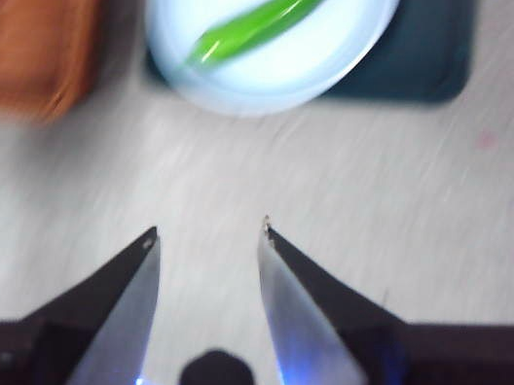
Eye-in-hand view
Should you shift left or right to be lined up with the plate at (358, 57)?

The lateral correction needed for the plate is to the right.

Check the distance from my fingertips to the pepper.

Measured at the fingertips, my distance to the pepper is 0.255 metres.

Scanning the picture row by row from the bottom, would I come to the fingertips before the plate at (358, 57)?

Yes.

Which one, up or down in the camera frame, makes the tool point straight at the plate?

Seen from the hand camera, aiming at the plate calls for a shift up.

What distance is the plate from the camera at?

Measured from the camera, the plate is 0.312 metres away.

